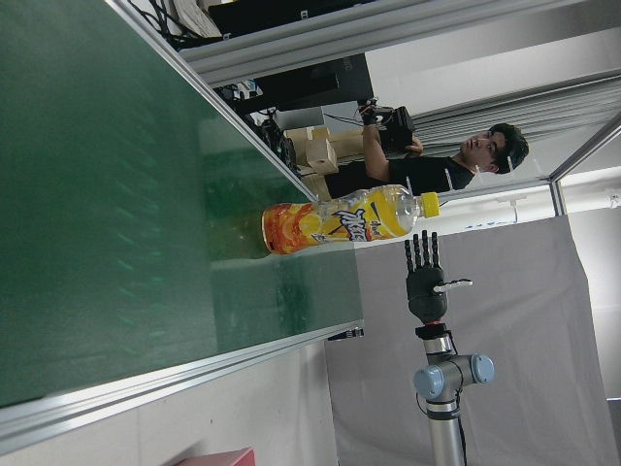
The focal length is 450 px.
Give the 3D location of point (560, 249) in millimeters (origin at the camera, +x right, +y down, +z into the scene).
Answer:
(856, 59, 1541)

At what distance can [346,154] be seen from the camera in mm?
2313

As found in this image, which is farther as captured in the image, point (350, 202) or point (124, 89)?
point (350, 202)

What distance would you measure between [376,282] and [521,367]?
563 millimetres

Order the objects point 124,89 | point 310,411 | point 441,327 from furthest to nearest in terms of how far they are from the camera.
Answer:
point 310,411 > point 441,327 > point 124,89

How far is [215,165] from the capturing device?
0.44m

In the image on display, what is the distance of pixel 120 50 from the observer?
1.002ft

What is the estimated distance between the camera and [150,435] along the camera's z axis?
0.61m

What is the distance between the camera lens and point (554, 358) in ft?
4.90

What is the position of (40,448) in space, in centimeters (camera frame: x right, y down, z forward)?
(-26.9, 21.3, 44.1)

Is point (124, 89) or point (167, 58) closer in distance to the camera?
point (124, 89)

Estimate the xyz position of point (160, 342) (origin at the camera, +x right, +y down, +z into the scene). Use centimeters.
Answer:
(-10.2, 7.4, 30.1)

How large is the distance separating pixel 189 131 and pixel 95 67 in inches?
4.81

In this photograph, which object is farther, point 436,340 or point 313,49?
point 436,340

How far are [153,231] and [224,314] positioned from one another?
0.13m

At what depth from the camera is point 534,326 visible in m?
1.52

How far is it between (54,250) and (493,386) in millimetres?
1586

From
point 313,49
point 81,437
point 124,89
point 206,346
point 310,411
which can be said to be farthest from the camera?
point 310,411

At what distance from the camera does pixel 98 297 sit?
0.25 metres

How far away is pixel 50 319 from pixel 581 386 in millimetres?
1673

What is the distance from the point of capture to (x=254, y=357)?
46.9cm

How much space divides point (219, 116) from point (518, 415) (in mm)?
1480

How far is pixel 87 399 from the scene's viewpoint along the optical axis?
9.04 inches
